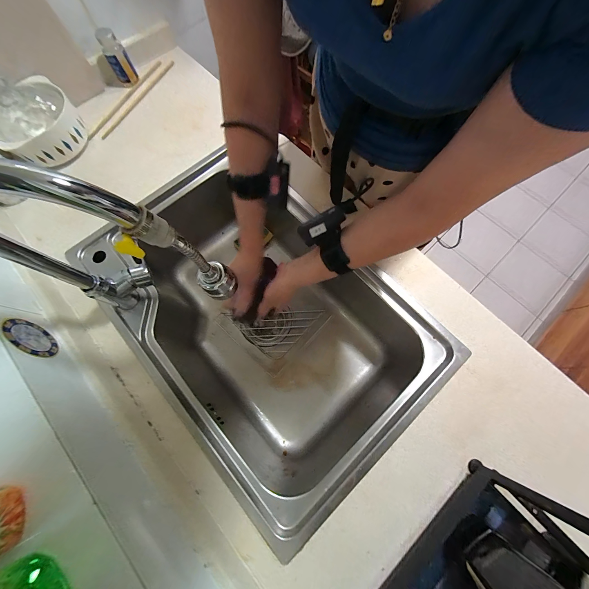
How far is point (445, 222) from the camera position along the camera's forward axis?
0.306 m

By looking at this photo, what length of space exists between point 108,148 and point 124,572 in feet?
2.538

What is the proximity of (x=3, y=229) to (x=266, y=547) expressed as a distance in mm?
752

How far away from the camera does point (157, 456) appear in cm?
40.9

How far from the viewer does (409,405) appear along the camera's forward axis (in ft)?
1.433

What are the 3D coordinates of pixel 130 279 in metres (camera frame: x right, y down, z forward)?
(-0.284, -0.026, 0.442)

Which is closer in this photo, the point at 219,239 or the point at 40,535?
the point at 40,535

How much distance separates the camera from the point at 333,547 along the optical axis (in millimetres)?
386

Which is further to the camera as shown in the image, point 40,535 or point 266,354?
point 266,354

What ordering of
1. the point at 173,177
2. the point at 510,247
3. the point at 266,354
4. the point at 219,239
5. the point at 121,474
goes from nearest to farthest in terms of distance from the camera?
the point at 121,474
the point at 173,177
the point at 266,354
the point at 219,239
the point at 510,247

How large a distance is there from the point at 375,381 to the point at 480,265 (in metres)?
1.125

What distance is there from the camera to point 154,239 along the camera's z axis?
246mm

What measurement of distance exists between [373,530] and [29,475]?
46.1 cm

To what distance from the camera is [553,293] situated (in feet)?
4.034

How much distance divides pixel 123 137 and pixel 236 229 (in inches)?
13.17

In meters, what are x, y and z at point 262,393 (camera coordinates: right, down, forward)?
(-0.080, 0.253, 0.648)

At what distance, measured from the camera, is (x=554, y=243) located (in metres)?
1.337

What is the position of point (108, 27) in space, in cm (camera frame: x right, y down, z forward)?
(-41.7, -59.7, 57.2)

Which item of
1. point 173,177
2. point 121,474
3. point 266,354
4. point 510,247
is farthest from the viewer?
point 510,247

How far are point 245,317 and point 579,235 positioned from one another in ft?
5.970

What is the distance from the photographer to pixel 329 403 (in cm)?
60.9

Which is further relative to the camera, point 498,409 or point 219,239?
point 219,239

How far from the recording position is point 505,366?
1.490 ft
